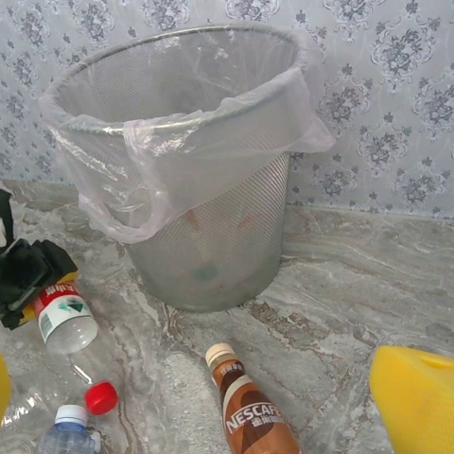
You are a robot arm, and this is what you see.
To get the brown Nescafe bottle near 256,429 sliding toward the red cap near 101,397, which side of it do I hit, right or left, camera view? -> Right.
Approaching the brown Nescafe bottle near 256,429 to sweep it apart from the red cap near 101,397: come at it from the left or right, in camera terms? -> Left.
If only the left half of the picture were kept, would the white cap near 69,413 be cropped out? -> No.
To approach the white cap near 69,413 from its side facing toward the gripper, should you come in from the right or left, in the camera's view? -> Right.
